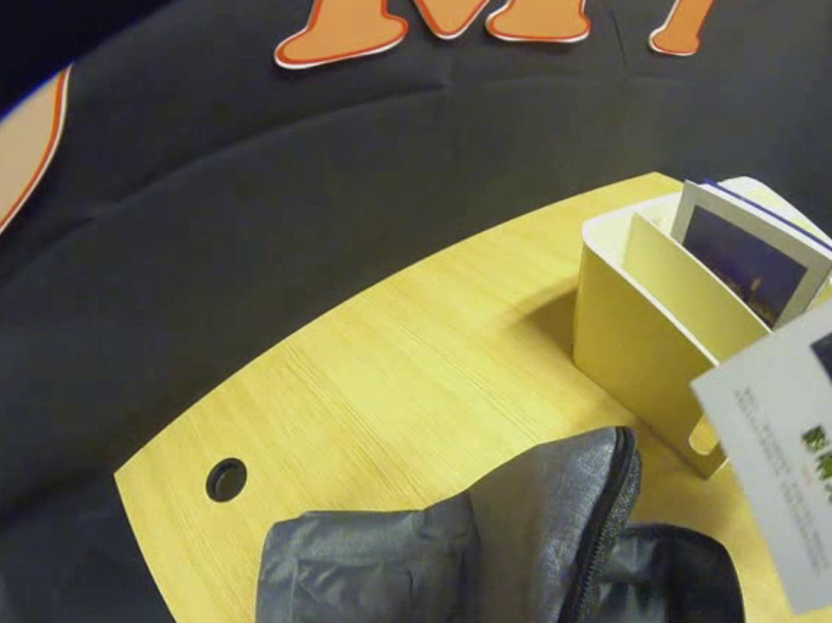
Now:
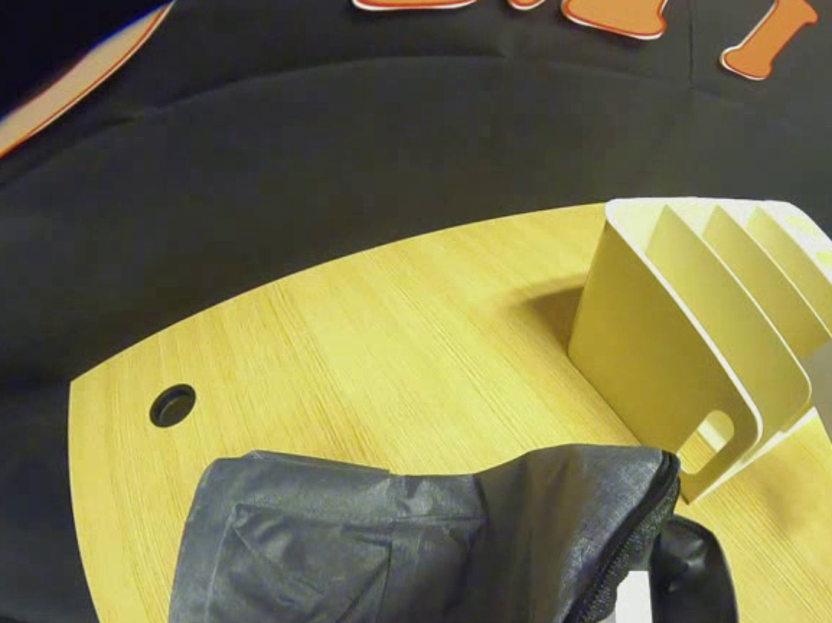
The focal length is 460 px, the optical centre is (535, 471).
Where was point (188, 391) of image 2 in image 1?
[235, 463]
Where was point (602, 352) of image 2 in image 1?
[605, 357]
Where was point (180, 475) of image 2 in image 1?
[254, 542]
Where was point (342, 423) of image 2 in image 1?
[391, 466]
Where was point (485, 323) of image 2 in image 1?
[491, 347]
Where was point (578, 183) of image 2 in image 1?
[545, 186]
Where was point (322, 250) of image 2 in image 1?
[320, 303]
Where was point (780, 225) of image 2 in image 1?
[745, 204]
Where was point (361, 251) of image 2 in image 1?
[356, 296]
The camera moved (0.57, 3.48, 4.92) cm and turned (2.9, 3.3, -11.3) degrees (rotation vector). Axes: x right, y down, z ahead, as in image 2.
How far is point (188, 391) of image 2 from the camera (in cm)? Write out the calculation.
Match in image 1: (235, 463)
Lens distortion: too large to triangulate
Depth by eye ≈ 37.4 cm
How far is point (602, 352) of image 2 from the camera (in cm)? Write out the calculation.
Match in image 1: (605, 357)
Lens distortion: too large to triangulate
Depth by eye ≈ 41.8 cm
